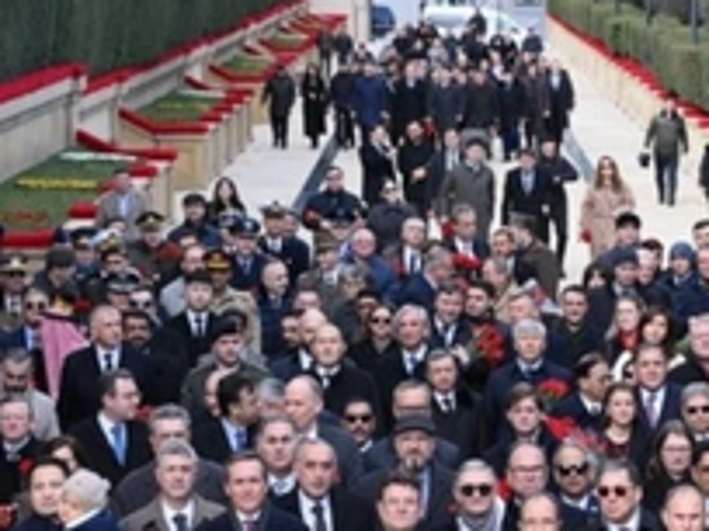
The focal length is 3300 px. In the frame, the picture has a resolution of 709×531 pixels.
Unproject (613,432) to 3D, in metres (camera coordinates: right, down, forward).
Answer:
(1.18, 0.76, 15.00)

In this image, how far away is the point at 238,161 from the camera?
50.8m

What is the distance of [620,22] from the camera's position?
74.0m

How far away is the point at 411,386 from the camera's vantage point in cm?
1475

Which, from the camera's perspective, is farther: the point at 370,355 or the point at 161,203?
the point at 161,203

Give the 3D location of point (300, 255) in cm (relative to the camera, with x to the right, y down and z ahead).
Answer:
(-38, -7, 2359)

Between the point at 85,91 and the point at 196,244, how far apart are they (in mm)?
26531

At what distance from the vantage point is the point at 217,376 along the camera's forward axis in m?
15.6

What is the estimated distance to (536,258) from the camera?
23190mm

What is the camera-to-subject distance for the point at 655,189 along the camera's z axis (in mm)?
42778

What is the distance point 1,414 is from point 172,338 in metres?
4.16

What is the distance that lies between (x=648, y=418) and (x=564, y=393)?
0.62 m

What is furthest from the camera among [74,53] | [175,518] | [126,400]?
[74,53]

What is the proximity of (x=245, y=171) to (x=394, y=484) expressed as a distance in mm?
36924

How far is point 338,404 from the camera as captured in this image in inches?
648

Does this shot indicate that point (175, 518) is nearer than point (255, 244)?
Yes

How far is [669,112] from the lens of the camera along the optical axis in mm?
39104

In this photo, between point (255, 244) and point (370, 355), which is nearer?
point (370, 355)

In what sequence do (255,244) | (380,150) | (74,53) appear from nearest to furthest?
(255,244) < (380,150) < (74,53)

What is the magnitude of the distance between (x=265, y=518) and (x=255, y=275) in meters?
9.71

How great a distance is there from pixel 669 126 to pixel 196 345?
20.8 metres

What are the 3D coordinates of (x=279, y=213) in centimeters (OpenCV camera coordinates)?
(-53, -37, 2340)

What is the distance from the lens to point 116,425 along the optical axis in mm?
15119
